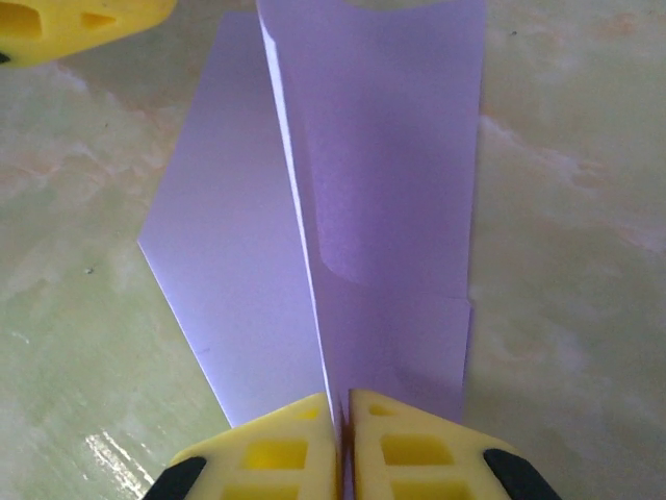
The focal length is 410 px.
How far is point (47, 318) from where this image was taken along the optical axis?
12.0 centimetres

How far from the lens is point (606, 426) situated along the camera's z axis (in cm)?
9.4

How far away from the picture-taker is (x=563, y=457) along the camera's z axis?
3.66 inches

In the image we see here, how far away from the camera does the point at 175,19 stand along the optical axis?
15.8 cm

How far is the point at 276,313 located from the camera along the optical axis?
11.2 cm

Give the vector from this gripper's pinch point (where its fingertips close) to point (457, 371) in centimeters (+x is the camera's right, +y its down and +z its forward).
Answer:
(2.9, -0.6, 0.9)

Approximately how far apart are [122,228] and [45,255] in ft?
0.085

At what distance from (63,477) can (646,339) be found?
15.2 cm

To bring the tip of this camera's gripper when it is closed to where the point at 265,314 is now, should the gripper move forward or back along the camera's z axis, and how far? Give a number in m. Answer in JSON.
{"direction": "forward", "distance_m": 0.020}

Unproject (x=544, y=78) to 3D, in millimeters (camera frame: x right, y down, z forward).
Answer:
(67, -55, 129)

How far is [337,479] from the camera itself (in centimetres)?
6.7

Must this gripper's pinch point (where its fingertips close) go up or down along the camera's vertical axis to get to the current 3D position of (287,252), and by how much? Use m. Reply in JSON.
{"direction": "up", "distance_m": 0.036}

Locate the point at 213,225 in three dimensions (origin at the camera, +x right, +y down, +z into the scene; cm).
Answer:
(-3.7, -0.8, 12.4)

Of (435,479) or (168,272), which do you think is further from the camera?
(168,272)

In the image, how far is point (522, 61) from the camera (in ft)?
0.435

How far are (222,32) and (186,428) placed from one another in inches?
5.41

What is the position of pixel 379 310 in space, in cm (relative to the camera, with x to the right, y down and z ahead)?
(1.2, 1.6, 10.9)

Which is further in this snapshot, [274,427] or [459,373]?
[459,373]

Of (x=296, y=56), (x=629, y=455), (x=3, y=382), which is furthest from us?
(x=296, y=56)

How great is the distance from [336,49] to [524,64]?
0.063 metres

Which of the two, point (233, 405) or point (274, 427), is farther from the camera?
point (233, 405)

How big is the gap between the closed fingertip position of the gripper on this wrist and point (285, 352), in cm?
2.4

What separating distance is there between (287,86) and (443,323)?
0.093 meters

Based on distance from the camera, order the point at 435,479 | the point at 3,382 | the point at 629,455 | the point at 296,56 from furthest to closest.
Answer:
the point at 296,56
the point at 3,382
the point at 629,455
the point at 435,479

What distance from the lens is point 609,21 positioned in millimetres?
134

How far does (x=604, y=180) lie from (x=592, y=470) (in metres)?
0.076

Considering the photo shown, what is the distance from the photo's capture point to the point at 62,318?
0.119 m
